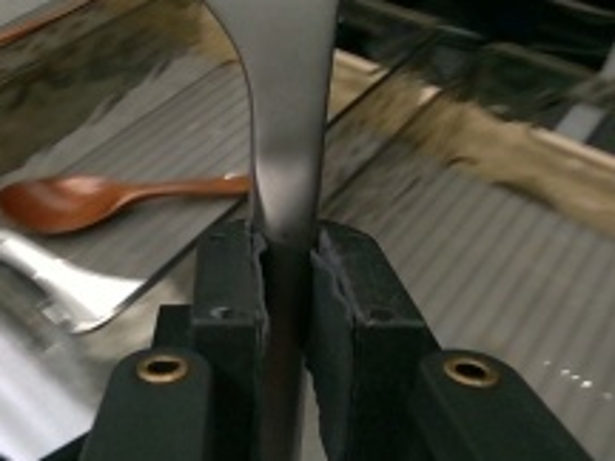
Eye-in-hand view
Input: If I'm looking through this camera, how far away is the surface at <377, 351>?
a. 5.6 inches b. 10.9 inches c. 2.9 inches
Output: c.
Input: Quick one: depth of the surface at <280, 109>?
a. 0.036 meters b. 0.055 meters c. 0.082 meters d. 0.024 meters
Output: c.
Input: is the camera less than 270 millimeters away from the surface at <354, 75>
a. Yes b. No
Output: b.
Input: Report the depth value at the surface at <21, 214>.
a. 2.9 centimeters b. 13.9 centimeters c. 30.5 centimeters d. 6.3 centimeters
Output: c.
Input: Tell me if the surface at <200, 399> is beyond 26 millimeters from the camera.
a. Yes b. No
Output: a.
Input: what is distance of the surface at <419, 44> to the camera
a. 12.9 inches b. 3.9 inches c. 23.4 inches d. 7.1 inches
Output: a.
